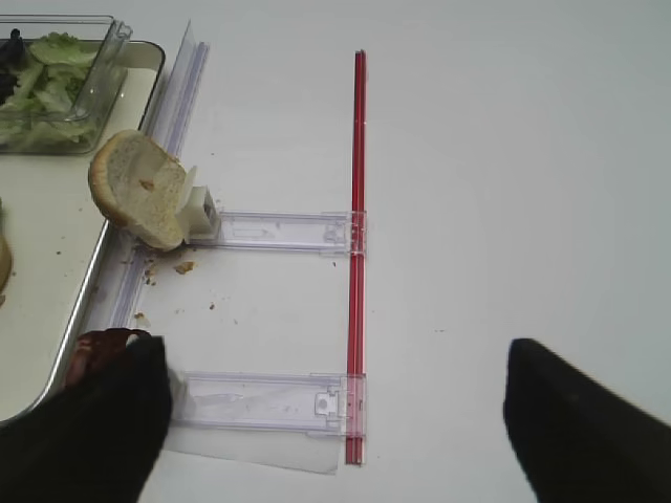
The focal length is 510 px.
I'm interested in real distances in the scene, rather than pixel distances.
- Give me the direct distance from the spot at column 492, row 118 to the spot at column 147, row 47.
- Roughly 33.4 centimetres.
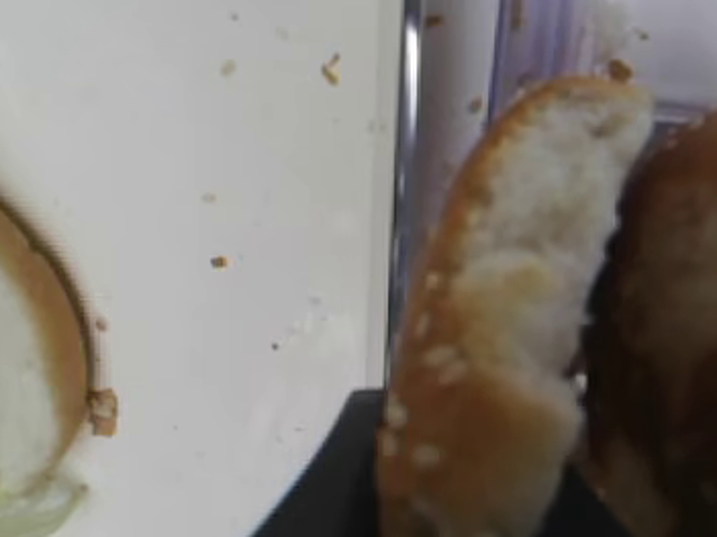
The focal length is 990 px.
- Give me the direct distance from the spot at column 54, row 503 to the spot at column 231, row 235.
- Roughly 8.5 centimetres.
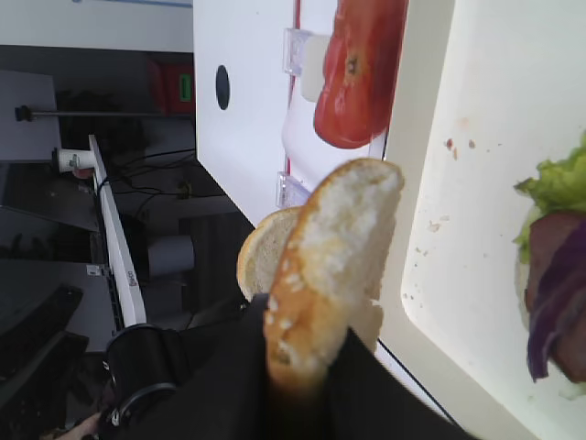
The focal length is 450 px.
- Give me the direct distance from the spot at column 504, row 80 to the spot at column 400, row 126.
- Roughly 5.9 centimetres.
